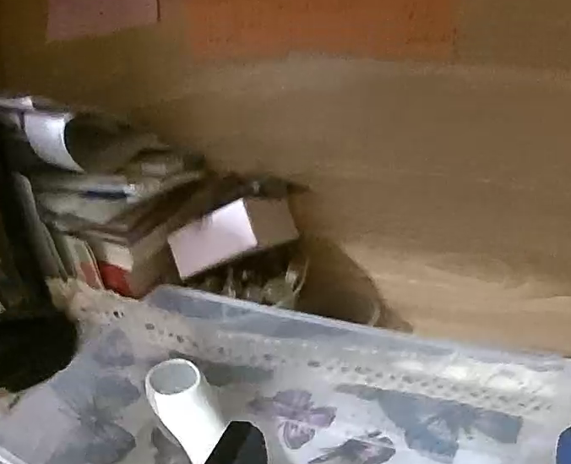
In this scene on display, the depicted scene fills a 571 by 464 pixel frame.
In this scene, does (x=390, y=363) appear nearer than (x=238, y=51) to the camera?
Yes

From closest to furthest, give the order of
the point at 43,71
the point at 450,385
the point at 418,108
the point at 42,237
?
the point at 450,385 < the point at 418,108 < the point at 42,237 < the point at 43,71

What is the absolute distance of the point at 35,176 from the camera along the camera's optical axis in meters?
0.37

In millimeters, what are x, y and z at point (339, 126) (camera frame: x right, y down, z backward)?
(37, -77, -375)

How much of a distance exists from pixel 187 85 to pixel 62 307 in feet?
0.66

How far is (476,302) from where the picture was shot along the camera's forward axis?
37.8 centimetres

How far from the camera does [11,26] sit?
483mm

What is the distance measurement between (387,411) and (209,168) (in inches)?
9.70

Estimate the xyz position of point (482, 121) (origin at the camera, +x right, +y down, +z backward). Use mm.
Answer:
(127, -77, -325)

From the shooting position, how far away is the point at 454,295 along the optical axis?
0.39 meters

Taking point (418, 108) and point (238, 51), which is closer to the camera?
point (418, 108)

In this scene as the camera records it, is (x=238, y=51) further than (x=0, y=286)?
Yes

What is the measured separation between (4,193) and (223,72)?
188mm

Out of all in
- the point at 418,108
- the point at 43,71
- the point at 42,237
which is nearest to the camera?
the point at 418,108

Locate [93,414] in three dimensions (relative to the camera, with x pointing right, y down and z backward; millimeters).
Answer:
(-138, 118, -329)

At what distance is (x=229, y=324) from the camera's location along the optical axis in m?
0.35

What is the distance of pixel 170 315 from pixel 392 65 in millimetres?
225

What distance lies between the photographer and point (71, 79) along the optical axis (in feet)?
1.55

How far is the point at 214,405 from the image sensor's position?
0.29 metres

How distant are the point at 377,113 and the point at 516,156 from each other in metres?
0.10

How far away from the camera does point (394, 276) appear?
0.40 metres

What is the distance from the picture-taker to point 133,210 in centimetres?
35.6

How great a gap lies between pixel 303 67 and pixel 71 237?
0.21 meters
